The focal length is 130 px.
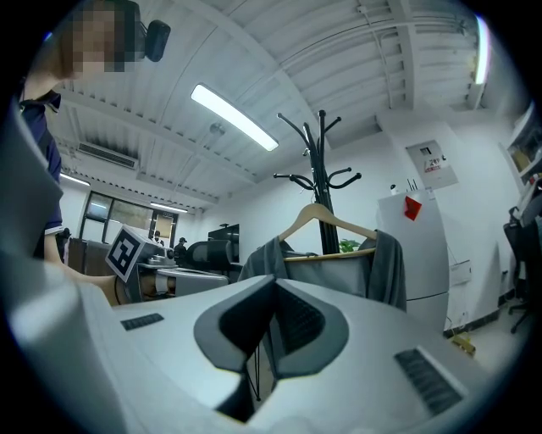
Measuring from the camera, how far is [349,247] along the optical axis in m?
0.80

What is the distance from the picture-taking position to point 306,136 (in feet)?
1.65

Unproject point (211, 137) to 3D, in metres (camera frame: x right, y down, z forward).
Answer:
(-0.968, -1.232, 1.715)

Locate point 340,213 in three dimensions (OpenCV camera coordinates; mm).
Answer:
(859, -35, 1521)

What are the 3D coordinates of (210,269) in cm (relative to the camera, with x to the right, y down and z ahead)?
(-35.7, 31.0, 65.8)

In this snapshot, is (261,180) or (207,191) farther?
(207,191)

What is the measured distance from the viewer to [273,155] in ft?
7.19

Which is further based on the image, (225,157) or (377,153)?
(225,157)

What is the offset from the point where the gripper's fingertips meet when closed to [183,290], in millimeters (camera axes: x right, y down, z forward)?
(-118, 51, 35)

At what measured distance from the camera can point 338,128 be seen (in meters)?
1.57

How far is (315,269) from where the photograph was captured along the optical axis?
0.995 ft

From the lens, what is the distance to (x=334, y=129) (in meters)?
1.60

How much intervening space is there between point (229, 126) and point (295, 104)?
95.4cm

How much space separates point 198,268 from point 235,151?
79.30 inches

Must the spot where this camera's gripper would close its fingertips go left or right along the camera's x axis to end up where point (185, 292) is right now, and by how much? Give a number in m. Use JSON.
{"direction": "left", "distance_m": 0.114}

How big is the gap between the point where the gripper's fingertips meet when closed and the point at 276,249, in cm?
25.1

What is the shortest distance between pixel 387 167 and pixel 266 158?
192.1 cm

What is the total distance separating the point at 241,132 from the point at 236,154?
19.97 inches

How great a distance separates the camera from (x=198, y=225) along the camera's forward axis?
405.1 centimetres

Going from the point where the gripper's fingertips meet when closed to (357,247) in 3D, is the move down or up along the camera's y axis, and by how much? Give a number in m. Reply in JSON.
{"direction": "down", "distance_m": 0.166}

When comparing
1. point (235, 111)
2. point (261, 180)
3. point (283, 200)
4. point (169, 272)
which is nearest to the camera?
point (169, 272)

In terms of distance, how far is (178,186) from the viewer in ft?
9.53

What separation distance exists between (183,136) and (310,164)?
2116 mm

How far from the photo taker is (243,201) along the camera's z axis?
290.9cm

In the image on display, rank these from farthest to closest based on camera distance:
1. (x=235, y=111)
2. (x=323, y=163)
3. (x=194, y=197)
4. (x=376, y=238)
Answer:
1. (x=194, y=197)
2. (x=235, y=111)
3. (x=323, y=163)
4. (x=376, y=238)

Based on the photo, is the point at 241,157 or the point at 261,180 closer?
the point at 241,157

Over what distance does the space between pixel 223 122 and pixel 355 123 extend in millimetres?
1910
